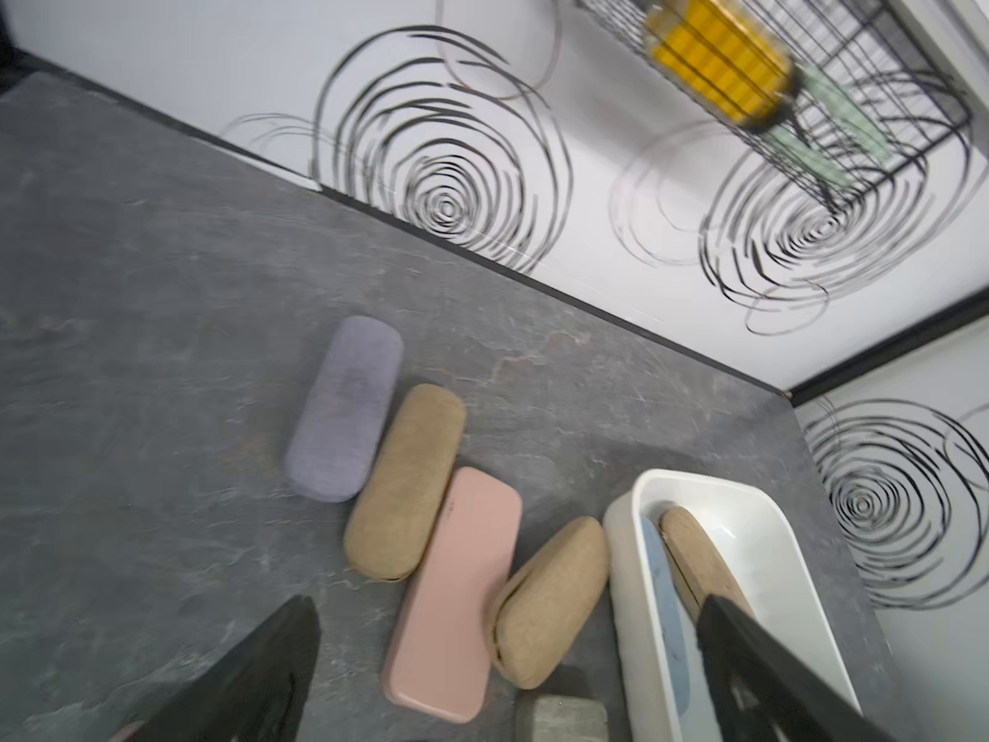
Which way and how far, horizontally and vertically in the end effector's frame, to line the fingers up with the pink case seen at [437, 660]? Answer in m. You'd move 0.049 m left and 0.201 m down.
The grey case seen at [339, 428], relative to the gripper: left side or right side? I'm going with left.
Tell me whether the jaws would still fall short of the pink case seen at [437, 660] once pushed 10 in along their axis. Nope.
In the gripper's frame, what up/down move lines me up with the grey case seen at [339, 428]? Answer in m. Go 0.089 m down.
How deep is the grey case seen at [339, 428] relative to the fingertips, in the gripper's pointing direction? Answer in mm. Roughly 202 mm ahead of the tips.
